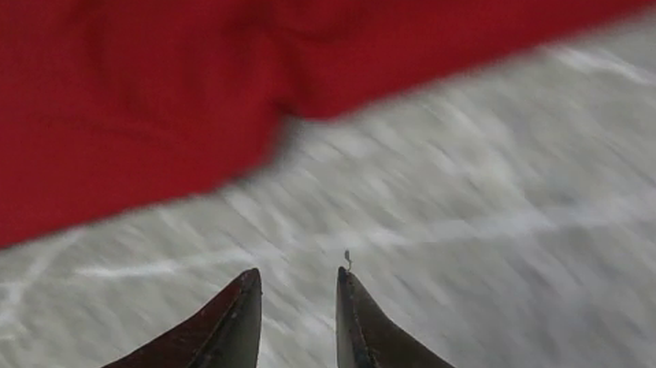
- State the lateral offset of the red fabric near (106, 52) with respect to the gripper tips. I need it in centimetres.
- 9.3 centimeters left
- the depth at the red fabric, in centimetres?
- 24.9 centimeters
